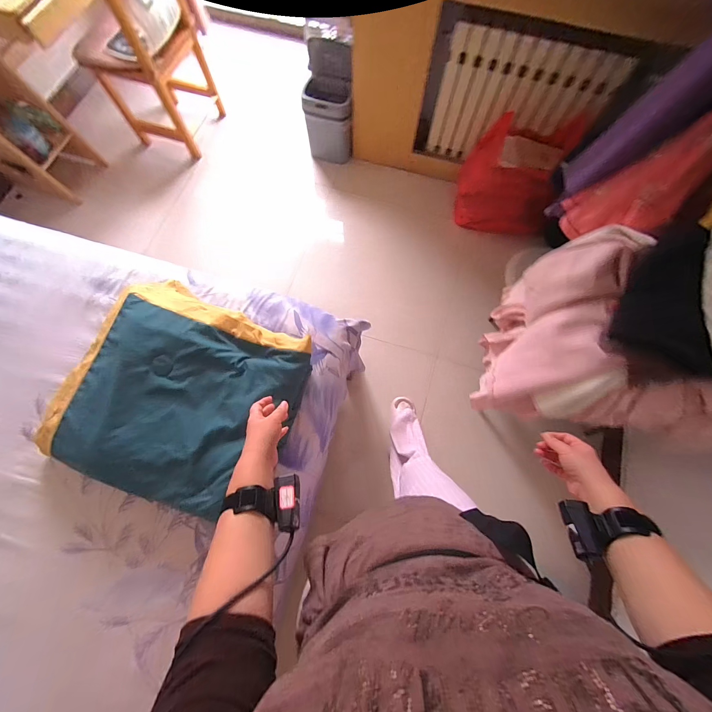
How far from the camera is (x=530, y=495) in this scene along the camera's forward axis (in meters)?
1.248

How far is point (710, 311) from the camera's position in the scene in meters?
0.655

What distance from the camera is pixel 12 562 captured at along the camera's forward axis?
0.752 m

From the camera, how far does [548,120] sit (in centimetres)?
134.9

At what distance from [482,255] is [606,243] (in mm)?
940

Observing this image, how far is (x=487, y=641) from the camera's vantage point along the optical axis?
0.626 ft

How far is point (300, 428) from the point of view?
2.748 ft

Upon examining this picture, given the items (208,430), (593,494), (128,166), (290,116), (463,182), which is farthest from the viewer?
(290,116)

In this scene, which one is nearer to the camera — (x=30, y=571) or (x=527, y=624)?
(x=527, y=624)

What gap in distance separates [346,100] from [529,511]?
209.7 cm

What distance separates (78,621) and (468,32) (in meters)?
2.219

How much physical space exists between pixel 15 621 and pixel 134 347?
2.310ft

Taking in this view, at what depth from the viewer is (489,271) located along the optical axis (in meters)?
1.693

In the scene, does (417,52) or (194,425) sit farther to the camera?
(417,52)

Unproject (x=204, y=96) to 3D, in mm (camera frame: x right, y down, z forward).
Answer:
(-856, -1467, 1718)

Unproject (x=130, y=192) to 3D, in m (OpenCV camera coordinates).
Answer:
(-1.311, -0.953, 1.769)

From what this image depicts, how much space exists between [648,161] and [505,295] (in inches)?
20.20

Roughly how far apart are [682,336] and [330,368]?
35.08 inches

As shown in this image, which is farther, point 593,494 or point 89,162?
point 89,162

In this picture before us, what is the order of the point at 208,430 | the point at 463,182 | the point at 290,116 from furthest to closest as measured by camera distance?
1. the point at 290,116
2. the point at 463,182
3. the point at 208,430

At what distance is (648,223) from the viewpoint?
0.890m

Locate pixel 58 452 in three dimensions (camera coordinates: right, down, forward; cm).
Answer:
(-69.7, 22.6, 71.3)

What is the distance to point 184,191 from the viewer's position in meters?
1.662
